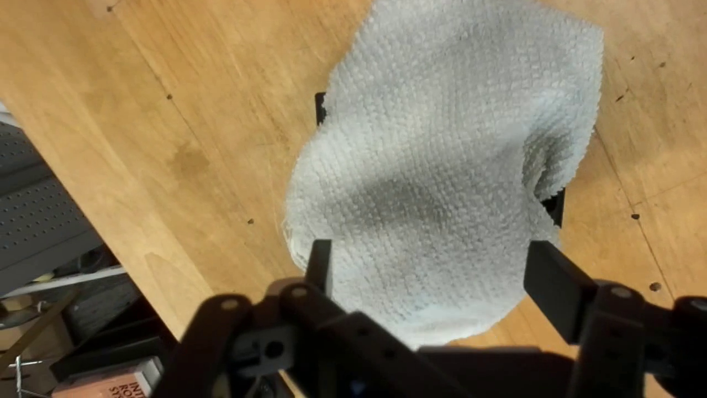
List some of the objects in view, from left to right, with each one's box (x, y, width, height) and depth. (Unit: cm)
black plastic object: [0, 123, 102, 172]; 100.2 cm
gray perforated metal panel: [0, 122, 41, 52]; 86.5 cm
gray perforated metal panel: [0, 179, 91, 84]; 101.1 cm
cardboard box: [0, 317, 73, 43]; 143.6 cm
black plastic object: [0, 306, 41, 25]; 146.4 cm
cardboard box: [1, 295, 33, 16]; 153.9 cm
black plastic object: [50, 297, 127, 85]; 100.1 cm
black plastic object: [76, 245, 41, 29]; 142.3 cm

